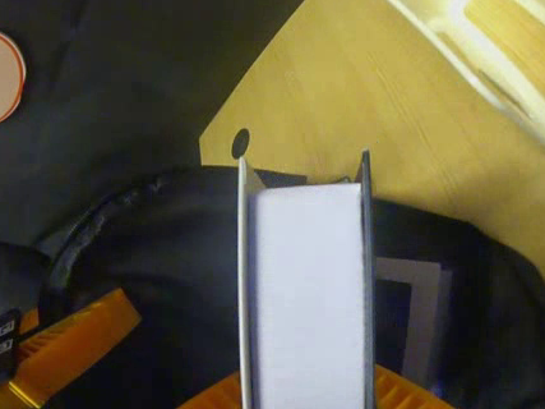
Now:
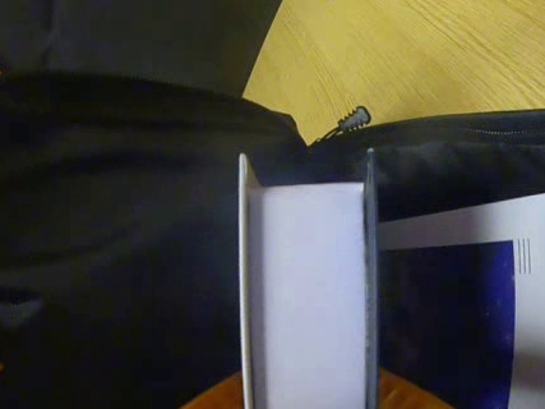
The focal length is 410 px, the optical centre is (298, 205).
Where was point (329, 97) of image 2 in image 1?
[303, 136]
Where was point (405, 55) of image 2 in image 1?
[368, 124]
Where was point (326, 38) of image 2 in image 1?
[309, 86]
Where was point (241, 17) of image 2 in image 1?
[240, 43]
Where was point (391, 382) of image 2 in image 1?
on the gripper
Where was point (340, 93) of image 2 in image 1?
[312, 136]
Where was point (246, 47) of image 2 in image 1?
[237, 68]
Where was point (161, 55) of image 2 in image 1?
[164, 64]
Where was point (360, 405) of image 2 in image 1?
on the gripper
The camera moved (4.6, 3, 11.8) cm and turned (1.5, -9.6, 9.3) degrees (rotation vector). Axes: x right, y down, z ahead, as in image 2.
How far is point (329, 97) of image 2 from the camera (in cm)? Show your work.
Same point in image 1: (303, 136)
Lens distortion: too large to triangulate
Estimated depth: about 41.1 cm
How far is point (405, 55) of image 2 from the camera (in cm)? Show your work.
Same point in image 1: (368, 124)
Lens distortion: too large to triangulate
Estimated depth: about 30.0 cm
